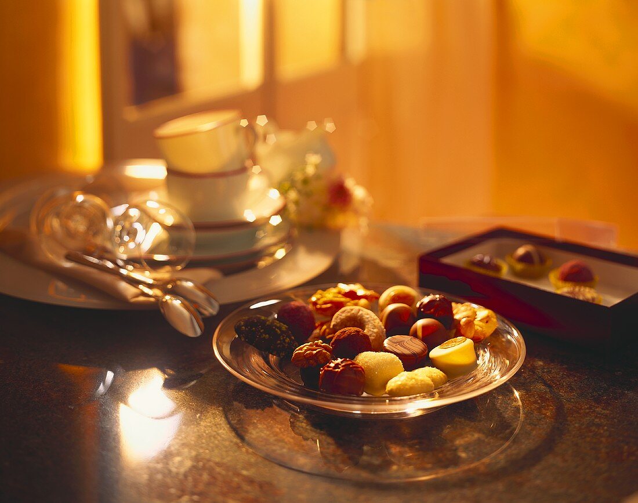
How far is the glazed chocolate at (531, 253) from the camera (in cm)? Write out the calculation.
Edge pixels: (511, 254), (546, 259)
True span ≈ 5.0 cm
Span in pixels = √((546 − 511)² + (259 − 254)²) = 35 px
Focal length ≈ 690 px
Depth = focal length × true span ÷ span in pixels = 690 × 5.0 ÷ 35 = 98.6 cm
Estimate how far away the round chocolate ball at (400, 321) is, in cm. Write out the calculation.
Edge pixels: (380, 318), (415, 318)
True span ≈ 3.8 cm
Span in pixels = 415 − 380 = 35 px
Depth = focal length × true span ÷ span in pixels = 690 × 3.8 ÷ 35 = 74.9 cm
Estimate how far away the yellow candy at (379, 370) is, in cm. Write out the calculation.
Edge pixels: (354, 361), (400, 361)
True span ≈ 4.4 cm
Span in pixels = 400 − 354 = 46 px
Depth = focal length × true span ÷ span in pixels = 690 × 4.4 ÷ 46 = 66.0 cm
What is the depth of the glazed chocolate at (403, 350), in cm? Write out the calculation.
Edge pixels: (383, 350), (428, 350)
True span ≈ 4.4 cm
Span in pixels = 428 − 383 = 45 px
Depth = focal length × true span ÷ span in pixels = 690 × 4.4 ÷ 45 = 67.5 cm
